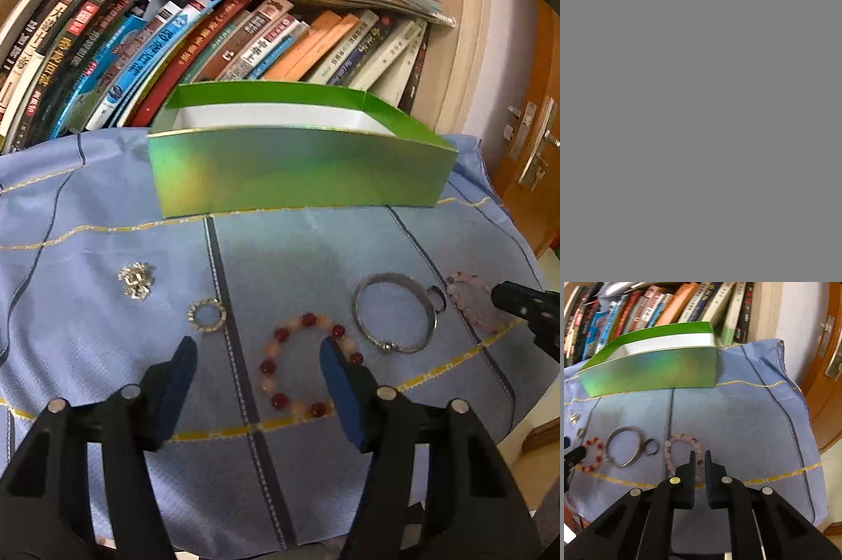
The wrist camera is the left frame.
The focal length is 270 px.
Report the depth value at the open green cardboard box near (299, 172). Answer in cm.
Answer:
~18.9 cm
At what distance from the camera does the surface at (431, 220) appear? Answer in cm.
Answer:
~23.4 cm
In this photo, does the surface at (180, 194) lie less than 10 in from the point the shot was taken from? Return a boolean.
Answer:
True
